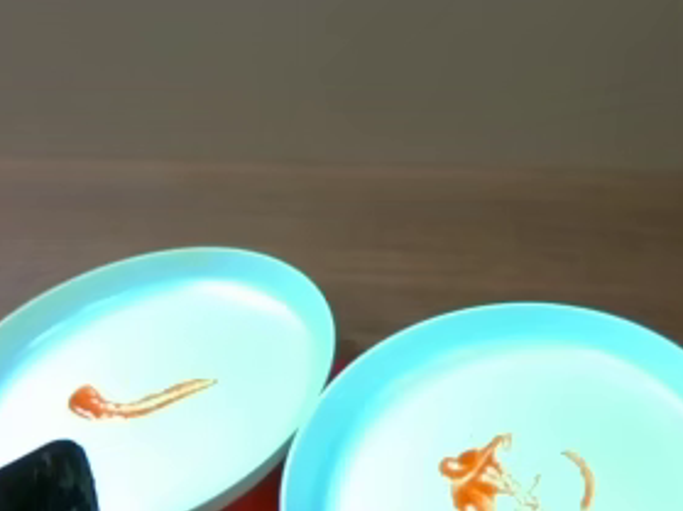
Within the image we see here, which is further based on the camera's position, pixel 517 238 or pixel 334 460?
pixel 517 238

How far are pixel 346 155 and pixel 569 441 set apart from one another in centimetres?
37.7

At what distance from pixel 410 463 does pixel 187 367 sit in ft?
0.434

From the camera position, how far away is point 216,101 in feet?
2.185

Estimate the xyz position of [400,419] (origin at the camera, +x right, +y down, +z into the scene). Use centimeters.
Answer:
(2.7, 7.1, 35.5)

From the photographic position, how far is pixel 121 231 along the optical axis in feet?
1.965

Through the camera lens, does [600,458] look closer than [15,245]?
Yes

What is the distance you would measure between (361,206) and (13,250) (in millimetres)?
240

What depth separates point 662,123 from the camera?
0.565m

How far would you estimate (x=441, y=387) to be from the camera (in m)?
0.365

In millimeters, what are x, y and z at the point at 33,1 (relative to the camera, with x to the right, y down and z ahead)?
(-243, -205, 667)

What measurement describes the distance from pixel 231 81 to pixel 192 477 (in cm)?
38.1

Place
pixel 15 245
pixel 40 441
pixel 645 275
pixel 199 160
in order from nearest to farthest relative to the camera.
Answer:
pixel 40 441 → pixel 645 275 → pixel 15 245 → pixel 199 160

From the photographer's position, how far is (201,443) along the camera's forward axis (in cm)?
36.7

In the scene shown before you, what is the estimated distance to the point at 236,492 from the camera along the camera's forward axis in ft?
1.080

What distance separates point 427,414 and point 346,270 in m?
0.172

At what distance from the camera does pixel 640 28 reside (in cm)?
53.4

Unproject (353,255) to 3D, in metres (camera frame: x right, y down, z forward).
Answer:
(0.010, -0.001, 0.529)

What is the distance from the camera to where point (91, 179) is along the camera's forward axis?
689mm

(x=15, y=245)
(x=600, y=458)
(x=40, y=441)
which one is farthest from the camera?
(x=15, y=245)

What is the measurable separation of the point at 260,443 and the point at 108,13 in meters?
0.429

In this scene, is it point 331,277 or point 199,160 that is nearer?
point 331,277

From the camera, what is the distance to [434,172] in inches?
24.78
